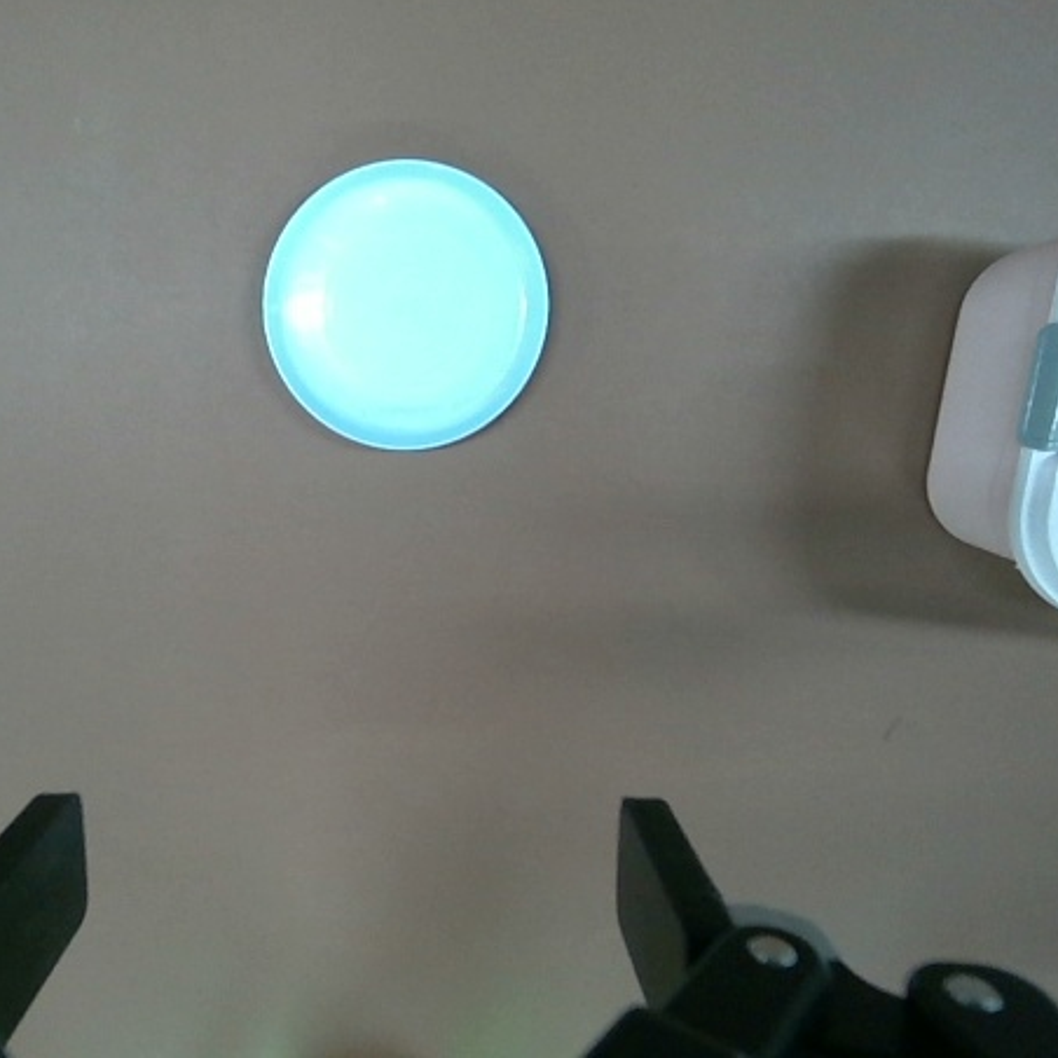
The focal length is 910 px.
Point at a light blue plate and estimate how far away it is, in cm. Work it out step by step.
Pixel: (408, 296)
Edges: (406, 160), (406, 448)
Apparent span = 448 - 160 = 288 px
Actual span ~ 18.5 cm
Depth = focal length * actual span / apparent span = 910 * 18.5 / 288 = 58.5 cm
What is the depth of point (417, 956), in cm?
66.9
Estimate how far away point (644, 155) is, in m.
0.59
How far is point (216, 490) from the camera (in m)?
0.62
